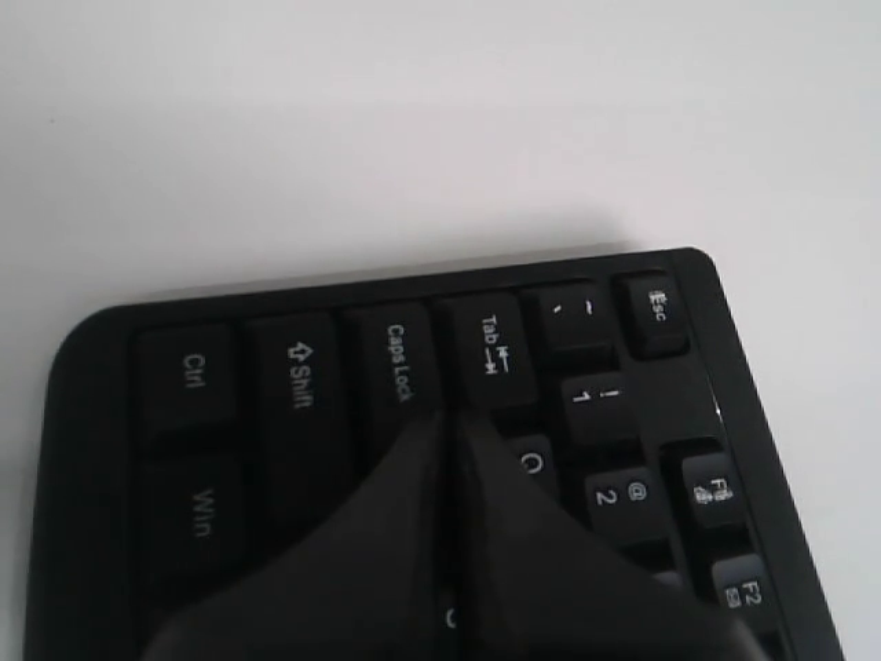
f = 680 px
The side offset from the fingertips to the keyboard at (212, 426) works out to 0.042 metres to the left.
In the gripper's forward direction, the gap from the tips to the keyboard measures 0.005 metres.
